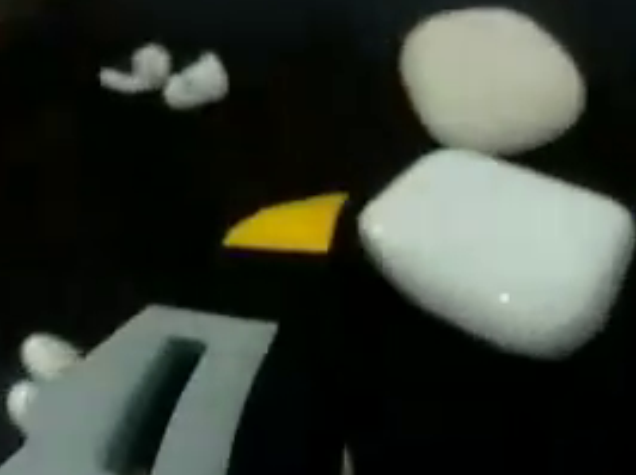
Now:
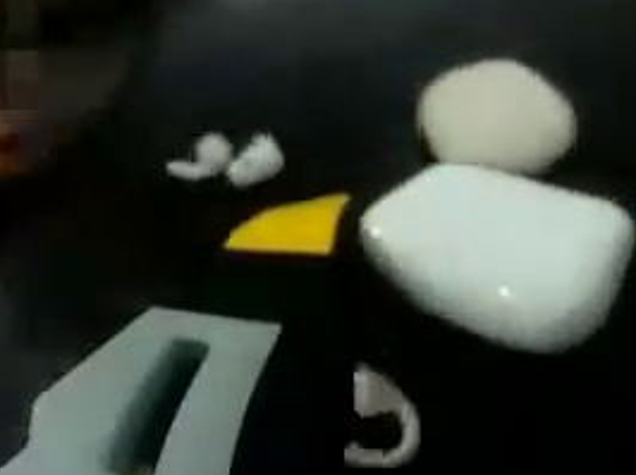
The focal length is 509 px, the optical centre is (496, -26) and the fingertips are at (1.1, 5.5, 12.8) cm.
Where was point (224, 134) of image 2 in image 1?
[165, 46]
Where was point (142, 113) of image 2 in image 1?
[95, 22]
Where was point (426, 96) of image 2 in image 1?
[411, 42]
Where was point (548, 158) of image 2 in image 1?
[549, 133]
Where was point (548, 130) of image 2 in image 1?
[551, 100]
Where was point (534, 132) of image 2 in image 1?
[535, 102]
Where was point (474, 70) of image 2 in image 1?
[468, 19]
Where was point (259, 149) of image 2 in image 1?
[203, 68]
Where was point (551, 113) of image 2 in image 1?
[554, 80]
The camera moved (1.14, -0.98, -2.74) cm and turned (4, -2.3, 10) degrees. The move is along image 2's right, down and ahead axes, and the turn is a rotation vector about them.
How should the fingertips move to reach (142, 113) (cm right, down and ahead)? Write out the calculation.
Same point in image 1: (95, 22)
Lens distortion: too large to triangulate
Depth ≈ 25.1 cm
Right of the camera ≈ -22.0 cm
Down from the camera ≈ 8.6 cm
From the fingertips = (right, down, depth) - fingertips = (-22.0, 8.6, 25.1) - (1.1, 5.5, 12.8) = (-23.1, 3.1, 12.3) cm
Between the fingers? no
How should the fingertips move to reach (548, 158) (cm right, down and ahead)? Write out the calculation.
Same point in image 1: (549, 133)
Lens distortion: small
With the camera's turn undone = (549, 133) rotated by (-4, 2.3, -10) degrees = (602, 160)
Shift in x = 602 - 548 = 54 px
Pixels from centre = 602 - 496 = 106 px
Depth = (focal length × move right - pixels from centre × move ahead) / shift = (509 × 1.14 - 106 × (-2.74)) / 54 = (580.26 - (-290.44)) / 54 = 870.7 / 54 = 16.1 cm
Right of the camera ≈ 1.7 cm
Down from the camera ≈ 6.1 cm
From the fingertips = (right, down, depth) - fingertips = (1.7, 6.1, 16.1) - (1.1, 5.5, 12.8) = (0.6, 0.6, 3.3) cm
Between the fingers? no
